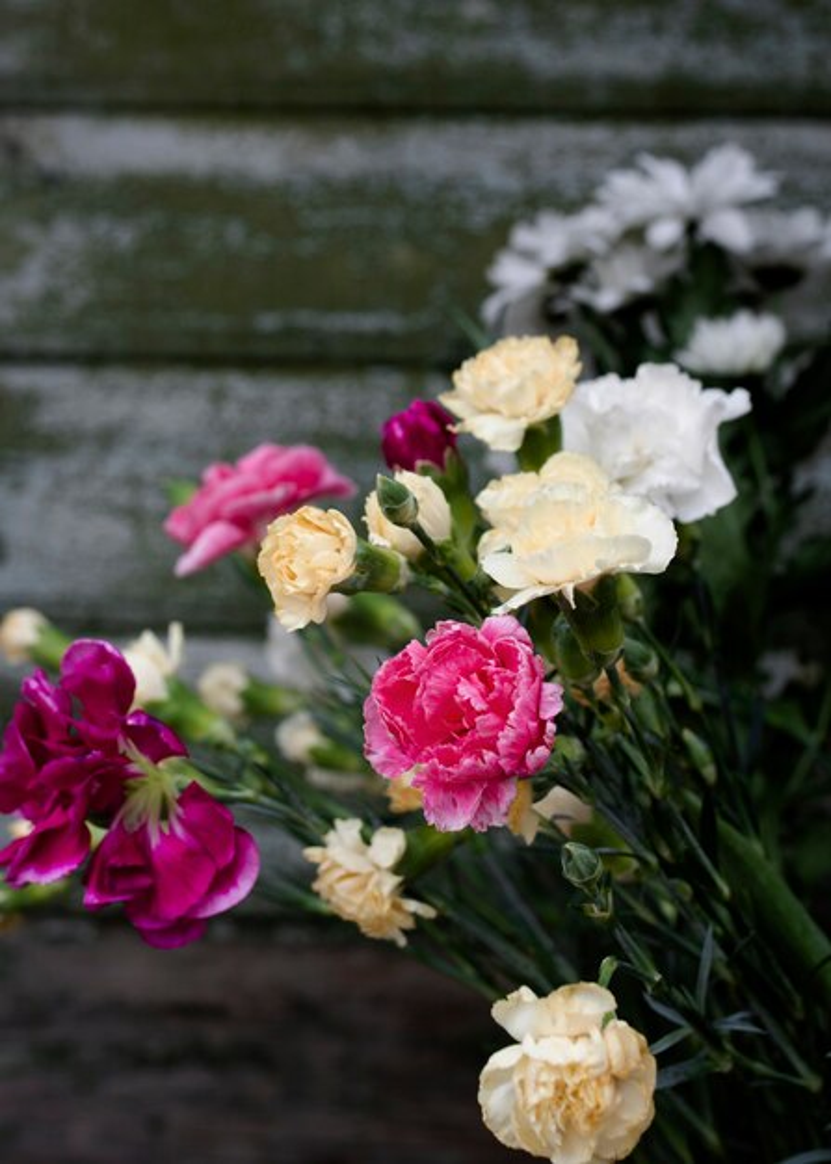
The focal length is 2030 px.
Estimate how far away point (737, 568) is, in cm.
67.4
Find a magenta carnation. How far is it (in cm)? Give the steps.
Pixel: (463, 720)
Edge pixels: (432, 822), (495, 618)
Size in the image = sqrt((495 - 432)^2 + (822 - 618)^2) = 214 px
Real size ≈ 5.2 cm
Depth = focal length * real size / size in the image = 2030 * 5.2 / 214 = 49.3 cm
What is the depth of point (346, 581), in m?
0.522
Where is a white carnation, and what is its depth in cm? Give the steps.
Pixel: (657, 437)
Edge pixels: (573, 395), (735, 488)
Size in the image = sqrt((735 - 573)^2 + (488 - 395)^2) = 187 px
Real size ≈ 5.1 cm
Depth = focal length * real size / size in the image = 2030 * 5.1 / 187 = 55.4 cm
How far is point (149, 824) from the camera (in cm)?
54.4
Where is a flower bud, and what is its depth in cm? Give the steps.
Pixel: (419, 436)
Edge pixels: (383, 456), (452, 417)
Size in the image = sqrt((452 - 383)^2 + (456 - 417)^2) = 79 px
Real size ≈ 2.3 cm
Depth = focal length * real size / size in the image = 2030 * 2.3 / 79 = 59.1 cm
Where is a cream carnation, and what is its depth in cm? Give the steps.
Pixel: (569, 530)
Edge pixels: (482, 540), (672, 525)
Size in the image = sqrt((672 - 482)^2 + (540 - 525)^2) = 191 px
Real size ≈ 4.7 cm
Depth = focal length * real size / size in the image = 2030 * 4.7 / 191 = 50.0 cm
